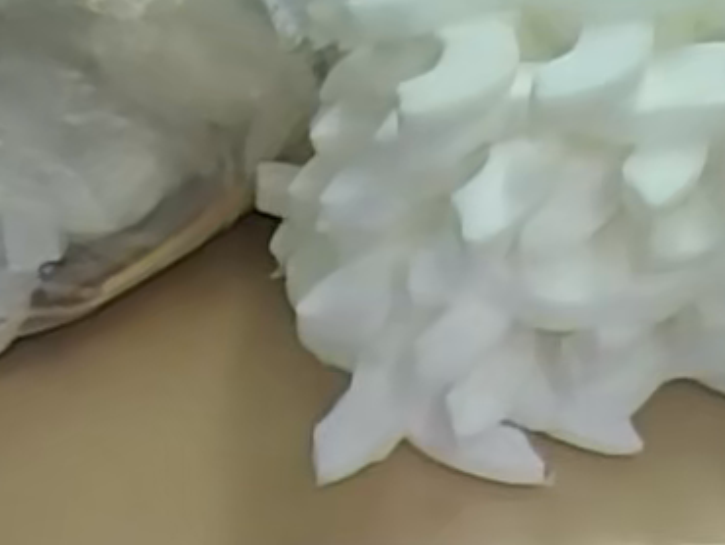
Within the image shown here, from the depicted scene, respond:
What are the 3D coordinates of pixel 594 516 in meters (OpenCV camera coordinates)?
(0.091, 0.096, 0.495)

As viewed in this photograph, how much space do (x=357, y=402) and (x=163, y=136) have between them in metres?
0.168

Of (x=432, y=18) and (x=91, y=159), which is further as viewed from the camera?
(x=91, y=159)

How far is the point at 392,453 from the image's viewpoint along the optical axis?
514 millimetres

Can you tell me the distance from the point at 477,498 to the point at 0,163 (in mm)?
238

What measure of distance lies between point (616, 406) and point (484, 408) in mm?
55

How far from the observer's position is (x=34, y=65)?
55.2 centimetres

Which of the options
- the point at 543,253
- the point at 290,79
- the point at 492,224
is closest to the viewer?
the point at 492,224

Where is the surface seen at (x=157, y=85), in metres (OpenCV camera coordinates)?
(-0.088, -0.082, 0.565)

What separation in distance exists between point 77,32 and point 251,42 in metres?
0.075

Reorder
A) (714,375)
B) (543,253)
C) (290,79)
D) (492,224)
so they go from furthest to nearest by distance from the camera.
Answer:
1. (290,79)
2. (714,375)
3. (543,253)
4. (492,224)

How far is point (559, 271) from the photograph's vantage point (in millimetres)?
472

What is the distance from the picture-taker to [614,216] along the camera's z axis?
0.471 m

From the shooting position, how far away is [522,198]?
0.429 meters

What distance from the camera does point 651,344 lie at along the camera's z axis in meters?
0.487

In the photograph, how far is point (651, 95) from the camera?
0.447 m

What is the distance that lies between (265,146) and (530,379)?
187 millimetres

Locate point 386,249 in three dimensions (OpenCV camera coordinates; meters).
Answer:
(0.009, -0.008, 0.473)

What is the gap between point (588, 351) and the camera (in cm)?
47.5

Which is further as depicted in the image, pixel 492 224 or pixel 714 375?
pixel 714 375

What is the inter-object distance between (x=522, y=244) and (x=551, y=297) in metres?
0.022

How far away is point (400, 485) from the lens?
0.512 m
